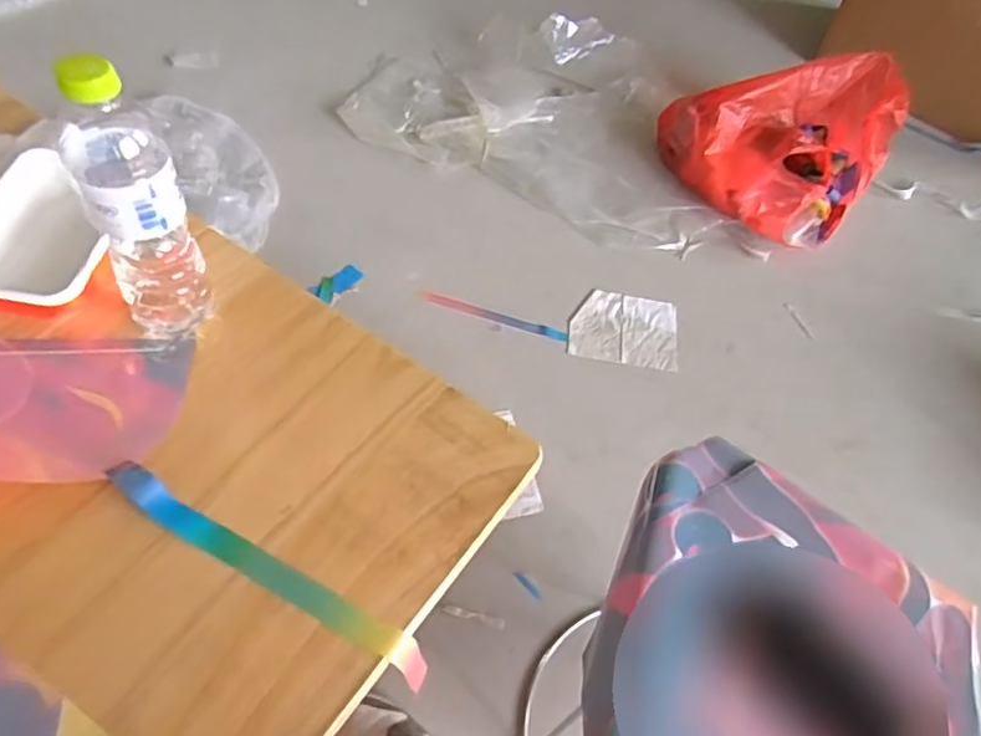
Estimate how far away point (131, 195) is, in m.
0.46
